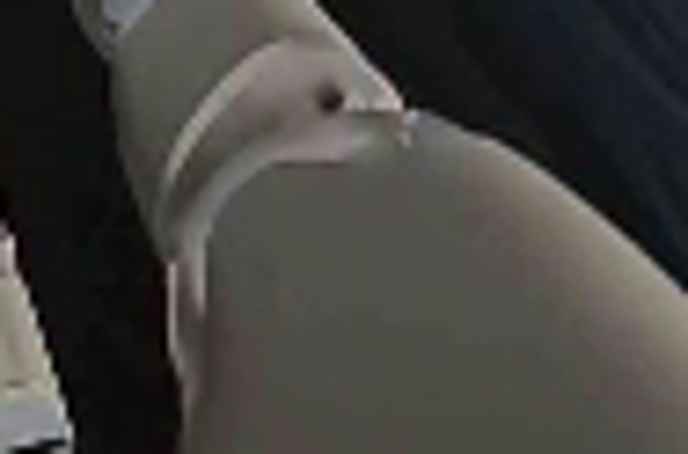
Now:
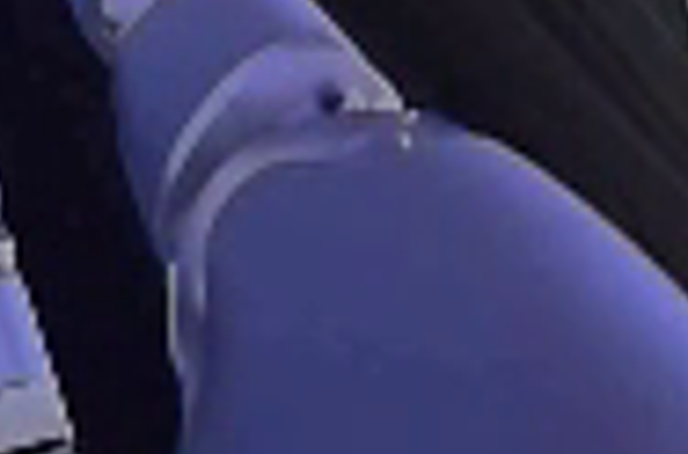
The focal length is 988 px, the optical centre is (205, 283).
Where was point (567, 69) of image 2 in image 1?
[608, 36]
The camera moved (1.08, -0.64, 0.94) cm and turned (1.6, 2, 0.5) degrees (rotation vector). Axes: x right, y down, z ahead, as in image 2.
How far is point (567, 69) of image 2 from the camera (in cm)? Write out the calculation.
In image 1: (608, 36)
Lens distortion: too large to triangulate
Depth ≈ 154.6 cm
